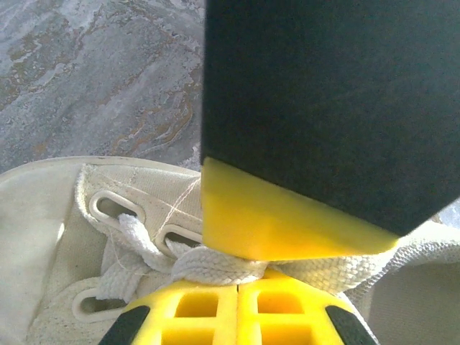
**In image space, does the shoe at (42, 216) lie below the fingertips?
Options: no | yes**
no

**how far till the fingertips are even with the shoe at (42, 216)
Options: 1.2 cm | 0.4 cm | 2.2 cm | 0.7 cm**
2.2 cm

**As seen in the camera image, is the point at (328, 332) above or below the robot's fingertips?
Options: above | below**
below

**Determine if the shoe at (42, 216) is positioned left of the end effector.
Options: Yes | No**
Yes

